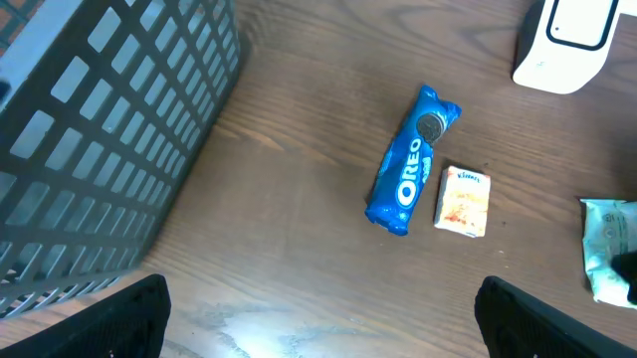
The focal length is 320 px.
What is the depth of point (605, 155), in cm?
42.2
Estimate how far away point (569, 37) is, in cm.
39.2
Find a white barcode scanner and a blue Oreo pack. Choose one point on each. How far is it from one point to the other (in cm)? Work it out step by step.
White barcode scanner: pixel (567, 31), depth: about 39.2 cm
Blue Oreo pack: pixel (405, 168), depth: about 38.6 cm
Difference in the image plane: about 26.3 cm
Depth difference = 39.2 - 38.6 = 0.6 cm
Straight-line distance = sqrt(difference in the image plane^2 + depth difference^2) = sqrt(26.3^2 + 0.6^2) = 26.3 cm
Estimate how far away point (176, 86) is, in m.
0.292
